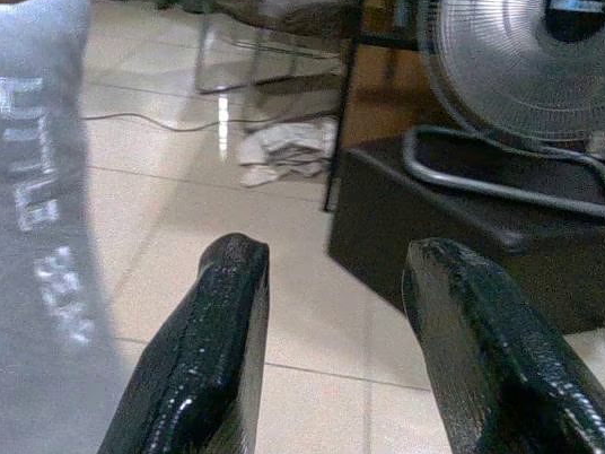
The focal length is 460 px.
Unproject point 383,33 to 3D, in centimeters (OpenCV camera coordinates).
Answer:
(16.9, -40.6, 95.5)

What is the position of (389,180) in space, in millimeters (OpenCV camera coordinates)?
(165, -88, 867)

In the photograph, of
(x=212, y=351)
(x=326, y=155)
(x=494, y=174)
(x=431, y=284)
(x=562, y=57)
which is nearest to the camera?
(x=212, y=351)

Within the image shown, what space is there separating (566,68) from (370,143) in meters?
0.360

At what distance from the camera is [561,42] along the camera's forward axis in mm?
688

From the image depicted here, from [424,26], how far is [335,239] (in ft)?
1.610

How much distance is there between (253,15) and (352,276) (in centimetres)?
81.1

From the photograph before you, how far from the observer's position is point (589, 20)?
658 mm

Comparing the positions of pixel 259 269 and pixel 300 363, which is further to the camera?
pixel 300 363

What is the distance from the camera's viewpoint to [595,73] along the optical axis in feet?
2.350

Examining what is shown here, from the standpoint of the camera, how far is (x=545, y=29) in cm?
68.8

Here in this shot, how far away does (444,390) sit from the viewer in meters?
0.083

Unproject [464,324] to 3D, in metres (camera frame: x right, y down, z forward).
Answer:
(0.025, 0.015, 0.071)

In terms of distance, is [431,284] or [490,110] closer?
[431,284]

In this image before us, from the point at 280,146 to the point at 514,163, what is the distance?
655 mm

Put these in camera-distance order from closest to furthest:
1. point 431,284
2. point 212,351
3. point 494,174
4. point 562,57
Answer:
point 212,351 → point 431,284 → point 562,57 → point 494,174

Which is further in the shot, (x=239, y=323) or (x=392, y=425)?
(x=392, y=425)

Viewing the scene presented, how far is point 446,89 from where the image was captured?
0.806m

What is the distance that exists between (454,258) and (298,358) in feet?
2.824

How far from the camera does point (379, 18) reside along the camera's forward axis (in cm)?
96.8

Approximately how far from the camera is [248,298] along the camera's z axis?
0.238 feet

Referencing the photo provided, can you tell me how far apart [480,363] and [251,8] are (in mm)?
1413

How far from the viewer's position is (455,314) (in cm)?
7.4
